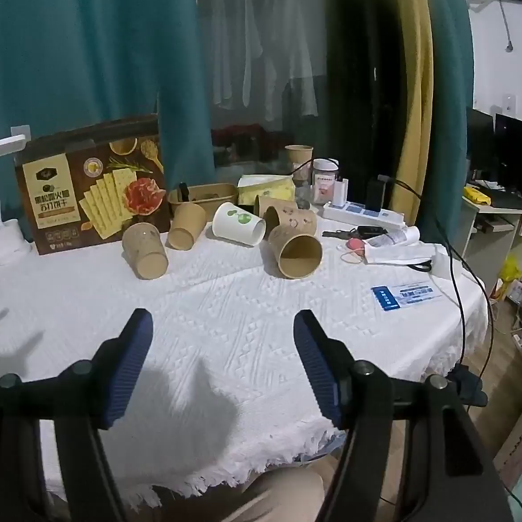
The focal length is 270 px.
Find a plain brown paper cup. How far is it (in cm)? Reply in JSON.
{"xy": [191, 219], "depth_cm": 54.5}
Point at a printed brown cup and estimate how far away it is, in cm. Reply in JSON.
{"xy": [141, 243], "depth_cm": 44.8}
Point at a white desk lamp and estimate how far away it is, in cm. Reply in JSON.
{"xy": [8, 243], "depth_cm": 53.6}
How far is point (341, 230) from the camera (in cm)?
55.3
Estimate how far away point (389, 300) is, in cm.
34.9
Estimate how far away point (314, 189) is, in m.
0.68
